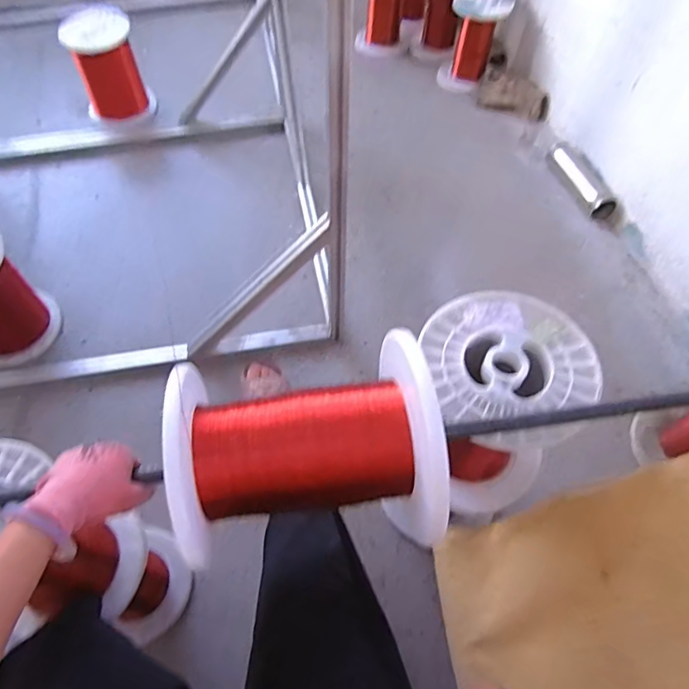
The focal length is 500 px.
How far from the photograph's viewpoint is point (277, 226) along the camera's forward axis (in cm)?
135.9

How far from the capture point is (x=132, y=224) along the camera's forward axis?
4.462 feet

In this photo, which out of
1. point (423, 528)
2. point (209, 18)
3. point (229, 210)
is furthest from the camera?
point (209, 18)

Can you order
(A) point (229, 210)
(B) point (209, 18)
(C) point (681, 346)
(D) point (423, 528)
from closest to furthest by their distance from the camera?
(D) point (423, 528)
(C) point (681, 346)
(A) point (229, 210)
(B) point (209, 18)

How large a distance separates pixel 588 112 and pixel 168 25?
1434 mm

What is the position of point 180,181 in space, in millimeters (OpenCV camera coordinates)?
(-467, -456, 1430)

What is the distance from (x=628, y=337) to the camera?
1145mm

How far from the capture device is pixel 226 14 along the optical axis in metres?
2.023

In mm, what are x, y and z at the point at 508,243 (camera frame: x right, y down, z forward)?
(407, -250, 1309)

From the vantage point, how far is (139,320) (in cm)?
120.0

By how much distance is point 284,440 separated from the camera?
45.8cm

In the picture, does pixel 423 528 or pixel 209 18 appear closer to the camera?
pixel 423 528

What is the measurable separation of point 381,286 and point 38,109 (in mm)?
1266

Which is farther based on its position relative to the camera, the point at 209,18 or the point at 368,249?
the point at 209,18

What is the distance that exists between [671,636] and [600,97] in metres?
1.239

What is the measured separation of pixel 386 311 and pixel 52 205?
0.951 meters

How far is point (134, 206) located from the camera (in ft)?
4.535

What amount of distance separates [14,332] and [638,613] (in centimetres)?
119.4

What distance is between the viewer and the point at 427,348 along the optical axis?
60.0 cm

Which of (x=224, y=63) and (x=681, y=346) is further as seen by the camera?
(x=224, y=63)

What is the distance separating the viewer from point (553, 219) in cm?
133.0

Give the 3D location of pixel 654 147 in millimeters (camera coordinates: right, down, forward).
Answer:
(682, -430, 1191)

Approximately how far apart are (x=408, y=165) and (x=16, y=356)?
44.50 inches
